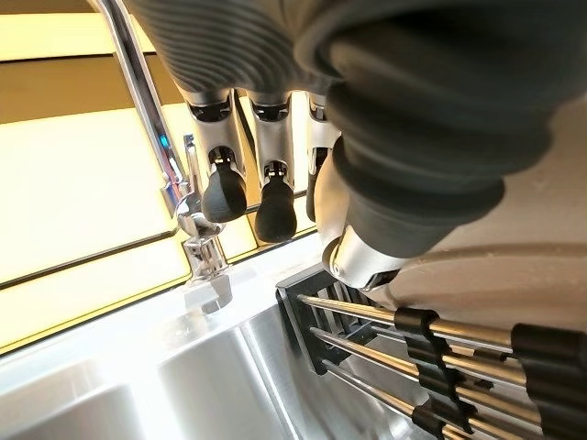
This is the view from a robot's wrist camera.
What's the z-distance of point column 354, row 180 from the camera (cm)? A rough figure will do. Tell me briefly.
Answer: Point column 354, row 180 sits about 6 cm away.
What's the depth of point column 452, row 302 in this frame (cm)? A rough figure will do. Tell me briefly.
Answer: Approximately 14 cm.
What's the z-distance of point column 358, row 179 from the camera (cm)? A rough figure will do. Tell me briefly.
Answer: Roughly 6 cm.
Report the depth difference of point column 543, row 390 with respect to point column 357, row 166. [cm] A rough figure will do. Tell me briefly.
Answer: Just about 4 cm.
